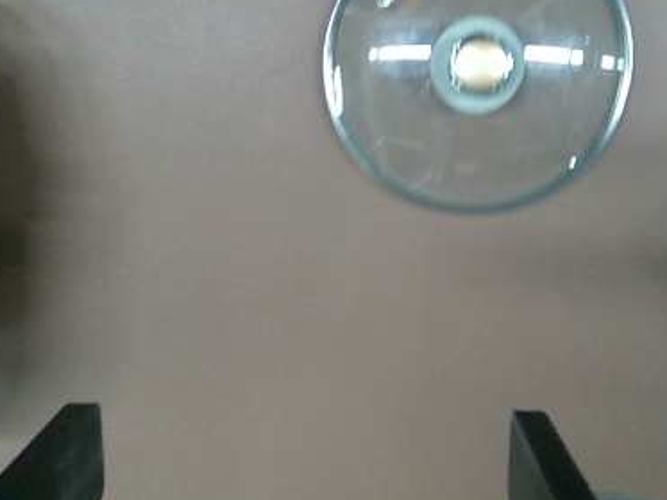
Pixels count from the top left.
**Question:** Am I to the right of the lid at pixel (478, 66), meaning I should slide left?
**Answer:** No.

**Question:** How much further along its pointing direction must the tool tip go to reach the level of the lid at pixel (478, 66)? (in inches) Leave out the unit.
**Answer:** 15.7

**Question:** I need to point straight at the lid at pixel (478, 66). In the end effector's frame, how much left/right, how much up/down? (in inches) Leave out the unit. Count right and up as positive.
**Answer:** [4.4, 4.8]

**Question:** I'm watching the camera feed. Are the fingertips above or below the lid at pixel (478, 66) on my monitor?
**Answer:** Below.

